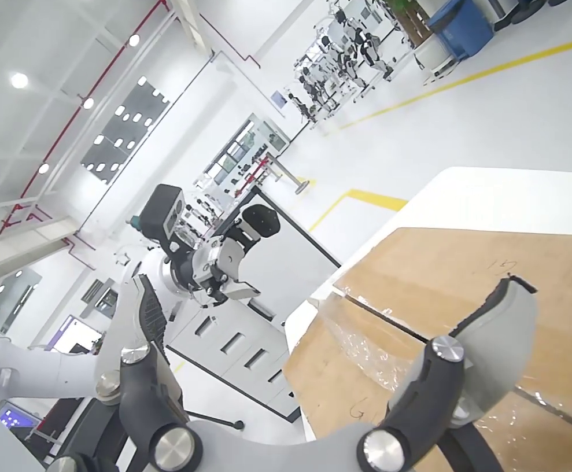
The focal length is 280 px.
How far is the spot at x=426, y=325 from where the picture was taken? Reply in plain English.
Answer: Roughly 0.233 m.
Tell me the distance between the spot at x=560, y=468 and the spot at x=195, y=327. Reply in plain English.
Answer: approx 1.015 m
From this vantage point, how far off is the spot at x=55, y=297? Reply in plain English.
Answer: Depth: 4.660 m.
